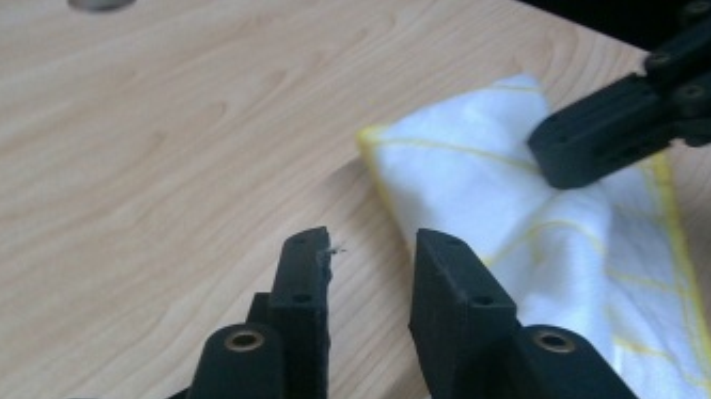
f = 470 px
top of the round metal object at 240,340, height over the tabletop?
8.4 centimeters.
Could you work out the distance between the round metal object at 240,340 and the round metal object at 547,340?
5.7 centimeters.
